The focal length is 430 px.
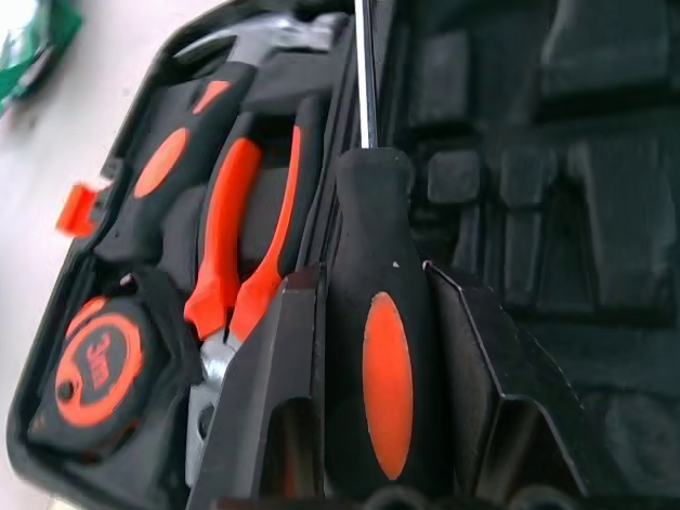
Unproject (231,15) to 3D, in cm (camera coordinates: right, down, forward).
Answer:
(-6.3, -13.8, 24.5)

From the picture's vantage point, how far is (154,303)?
18.1 centimetres

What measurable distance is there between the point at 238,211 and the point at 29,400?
5.03 inches

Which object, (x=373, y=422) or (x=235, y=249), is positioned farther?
(x=235, y=249)

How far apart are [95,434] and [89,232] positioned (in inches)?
4.09

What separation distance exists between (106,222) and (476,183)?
181 mm

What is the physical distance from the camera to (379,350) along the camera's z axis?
7.4cm

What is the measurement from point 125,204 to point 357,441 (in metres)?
0.196

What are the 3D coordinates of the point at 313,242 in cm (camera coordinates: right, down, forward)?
(-0.9, -0.5, 15.1)

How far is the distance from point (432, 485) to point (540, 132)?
4.65 inches

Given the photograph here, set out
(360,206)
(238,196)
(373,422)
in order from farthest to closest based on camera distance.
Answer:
(238,196) → (360,206) → (373,422)

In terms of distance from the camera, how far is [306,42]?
21.3 centimetres

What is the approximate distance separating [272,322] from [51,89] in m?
0.450

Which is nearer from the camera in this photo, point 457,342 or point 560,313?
point 457,342

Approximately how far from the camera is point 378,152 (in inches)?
4.00

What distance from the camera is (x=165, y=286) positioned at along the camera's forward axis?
0.183 metres

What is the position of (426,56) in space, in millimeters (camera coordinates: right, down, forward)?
(36, -83, 178)

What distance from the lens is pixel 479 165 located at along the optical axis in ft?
0.464

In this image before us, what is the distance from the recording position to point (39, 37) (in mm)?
385

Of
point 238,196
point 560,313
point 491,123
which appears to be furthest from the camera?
point 238,196

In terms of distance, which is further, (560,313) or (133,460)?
(133,460)

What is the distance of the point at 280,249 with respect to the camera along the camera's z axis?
15.6 cm

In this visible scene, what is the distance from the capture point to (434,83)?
6.66 inches
